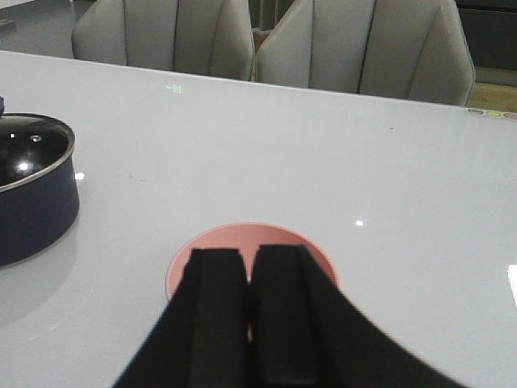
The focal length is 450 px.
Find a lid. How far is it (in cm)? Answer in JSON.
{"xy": [28, 145], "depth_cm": 44.8}
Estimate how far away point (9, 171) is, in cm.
41.3
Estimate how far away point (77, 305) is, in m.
0.399
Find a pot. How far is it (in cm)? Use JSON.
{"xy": [13, 184], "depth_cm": 39.7}
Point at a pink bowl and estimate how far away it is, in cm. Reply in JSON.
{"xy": [244, 236], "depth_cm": 40.7}
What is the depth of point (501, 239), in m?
0.490
